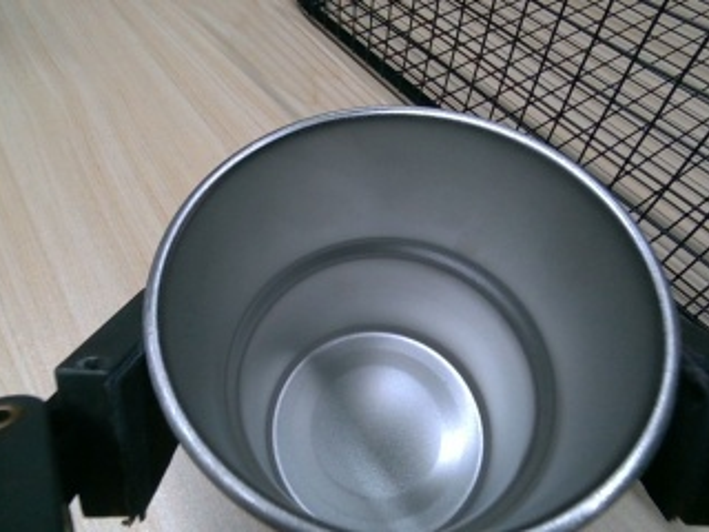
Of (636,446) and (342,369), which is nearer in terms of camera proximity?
(636,446)

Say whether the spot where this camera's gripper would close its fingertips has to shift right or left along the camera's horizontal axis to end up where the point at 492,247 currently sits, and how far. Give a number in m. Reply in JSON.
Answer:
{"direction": "right", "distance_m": 0.022}

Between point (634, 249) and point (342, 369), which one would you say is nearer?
point (634, 249)

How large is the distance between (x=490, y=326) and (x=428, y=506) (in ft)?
0.127

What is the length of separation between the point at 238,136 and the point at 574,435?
0.185 metres

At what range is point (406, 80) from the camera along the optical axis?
0.227 m

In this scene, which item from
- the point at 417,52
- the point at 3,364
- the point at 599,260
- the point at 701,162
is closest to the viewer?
the point at 599,260

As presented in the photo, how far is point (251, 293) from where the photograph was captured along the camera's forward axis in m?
0.092

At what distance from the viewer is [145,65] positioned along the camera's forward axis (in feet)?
0.804

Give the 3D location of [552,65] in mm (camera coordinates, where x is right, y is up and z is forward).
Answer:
(98, 99, 240)

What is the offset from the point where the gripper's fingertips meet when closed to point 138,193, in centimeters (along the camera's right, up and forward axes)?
(-9.4, 3.6, 8.3)

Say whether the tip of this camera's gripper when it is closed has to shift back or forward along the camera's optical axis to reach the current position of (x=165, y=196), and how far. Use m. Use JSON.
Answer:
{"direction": "forward", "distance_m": 0.083}

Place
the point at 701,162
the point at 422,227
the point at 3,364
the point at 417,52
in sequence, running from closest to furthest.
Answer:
the point at 422,227 < the point at 3,364 < the point at 701,162 < the point at 417,52

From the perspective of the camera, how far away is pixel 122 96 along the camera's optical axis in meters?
0.231

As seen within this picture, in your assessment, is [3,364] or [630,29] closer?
[3,364]

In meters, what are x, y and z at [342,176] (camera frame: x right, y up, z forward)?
(-0.002, 0.017, 0.090)

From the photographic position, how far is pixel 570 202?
0.257 feet

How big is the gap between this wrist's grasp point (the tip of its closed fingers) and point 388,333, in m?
0.010

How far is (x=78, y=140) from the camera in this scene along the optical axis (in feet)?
0.699

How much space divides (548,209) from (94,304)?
0.152 meters

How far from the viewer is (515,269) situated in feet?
0.302

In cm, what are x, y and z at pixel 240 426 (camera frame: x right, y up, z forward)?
(-2.1, -3.0, 8.9)

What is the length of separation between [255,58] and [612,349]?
0.232 m

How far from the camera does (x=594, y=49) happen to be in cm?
25.2

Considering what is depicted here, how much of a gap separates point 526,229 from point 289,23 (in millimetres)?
232

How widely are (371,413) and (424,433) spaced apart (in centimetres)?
1.2

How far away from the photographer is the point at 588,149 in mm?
210
